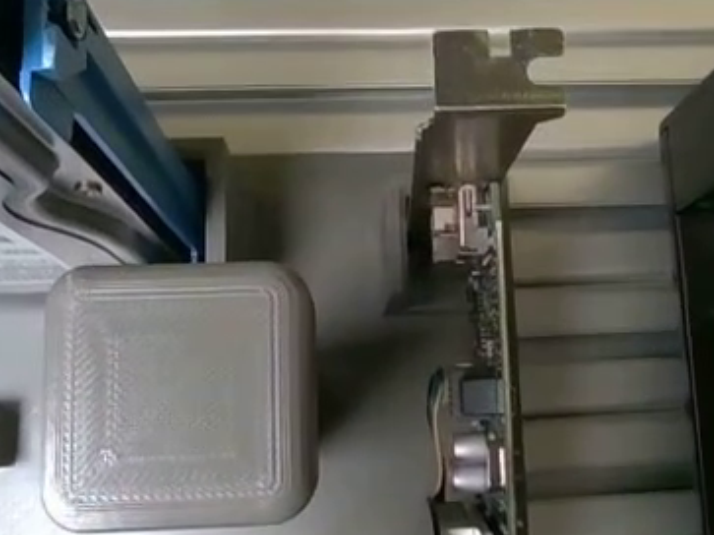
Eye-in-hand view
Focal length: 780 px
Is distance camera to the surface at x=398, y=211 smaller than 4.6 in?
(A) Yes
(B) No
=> (B) No
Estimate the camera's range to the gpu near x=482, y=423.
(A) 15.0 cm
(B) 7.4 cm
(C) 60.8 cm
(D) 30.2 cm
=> (A) 15.0 cm
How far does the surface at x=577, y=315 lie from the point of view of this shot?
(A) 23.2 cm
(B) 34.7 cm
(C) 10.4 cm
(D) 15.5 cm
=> (A) 23.2 cm
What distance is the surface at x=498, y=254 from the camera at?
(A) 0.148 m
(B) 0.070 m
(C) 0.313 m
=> (A) 0.148 m
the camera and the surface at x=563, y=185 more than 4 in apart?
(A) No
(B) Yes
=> (B) Yes
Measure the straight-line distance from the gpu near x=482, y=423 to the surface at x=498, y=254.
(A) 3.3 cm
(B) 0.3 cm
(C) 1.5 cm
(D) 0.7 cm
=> (A) 3.3 cm
